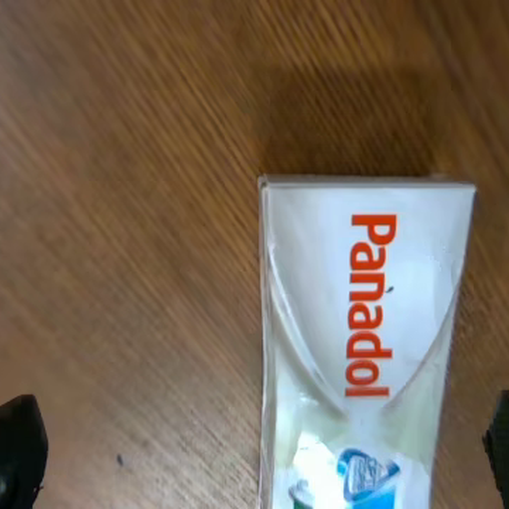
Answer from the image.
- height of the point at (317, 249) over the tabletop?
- 1.2 inches
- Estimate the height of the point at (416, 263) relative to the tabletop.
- 1.2 inches
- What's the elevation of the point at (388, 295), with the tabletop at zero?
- 1.2 inches
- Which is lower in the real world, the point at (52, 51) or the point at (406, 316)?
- The point at (52, 51)
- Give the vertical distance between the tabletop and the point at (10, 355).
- 0.0 inches
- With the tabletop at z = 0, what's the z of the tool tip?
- 2.0 inches
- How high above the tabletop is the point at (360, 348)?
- 1.3 inches
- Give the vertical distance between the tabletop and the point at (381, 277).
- 1.2 inches
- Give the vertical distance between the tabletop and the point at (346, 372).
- 1.3 inches
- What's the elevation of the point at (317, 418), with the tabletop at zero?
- 1.3 inches
